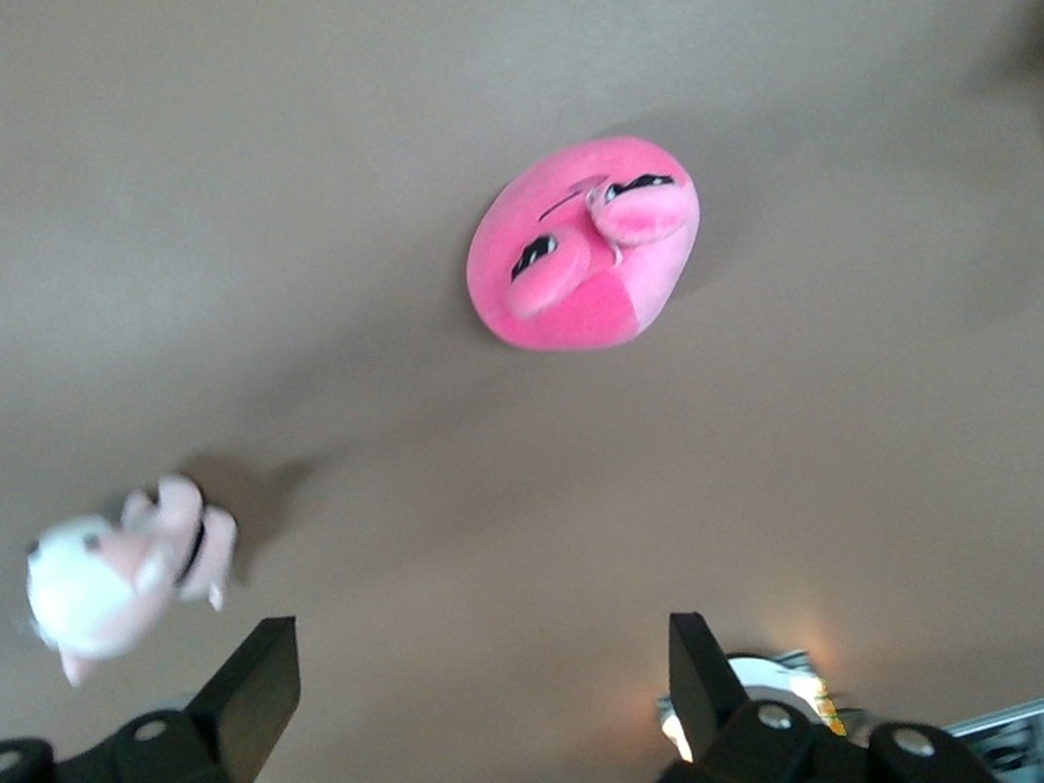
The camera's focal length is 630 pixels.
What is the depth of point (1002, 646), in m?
0.736
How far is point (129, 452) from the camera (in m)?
0.649
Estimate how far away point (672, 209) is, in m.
0.372
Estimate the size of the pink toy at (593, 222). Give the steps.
Actual size ≈ 17.0 cm
Endpoints: (531, 347), (635, 139)
Apparent size = √((635 - 531)² + (347 - 139)²) = 233 px
